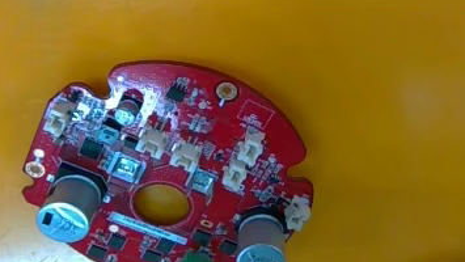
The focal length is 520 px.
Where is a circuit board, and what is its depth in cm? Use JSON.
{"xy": [227, 152], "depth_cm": 17.0}
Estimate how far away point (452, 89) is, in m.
0.179
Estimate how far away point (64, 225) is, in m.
0.158
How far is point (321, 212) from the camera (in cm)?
19.0
